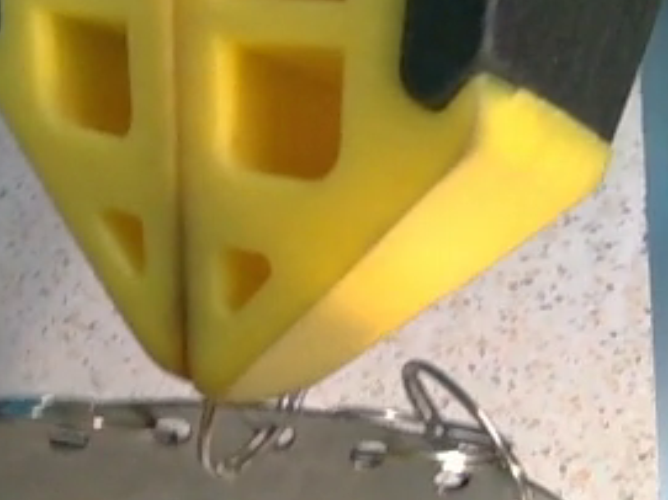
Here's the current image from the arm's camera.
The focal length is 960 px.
depth from camera for the spot at pixel <144, 190>
In centimeters, please. Number only.
=> 7.8
Let me know the depth of the spot at pixel <321, 225>. In centimeters, please. Number only.
=> 7.0
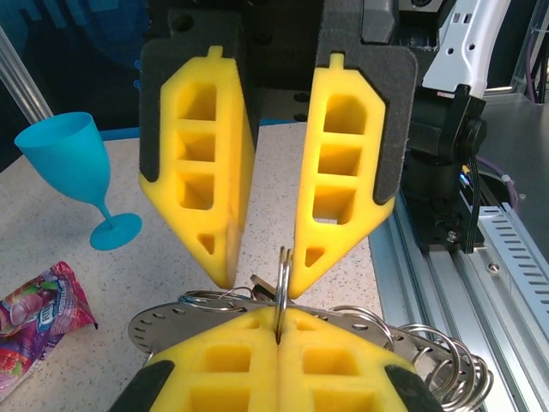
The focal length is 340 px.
depth from camera for the spot at pixel <222, 133>
In centimeters, please. Number only.
=> 8.8
Let me know the depth of the spot at pixel <190, 373>. In centimeters, please. Number only.
=> 6.2
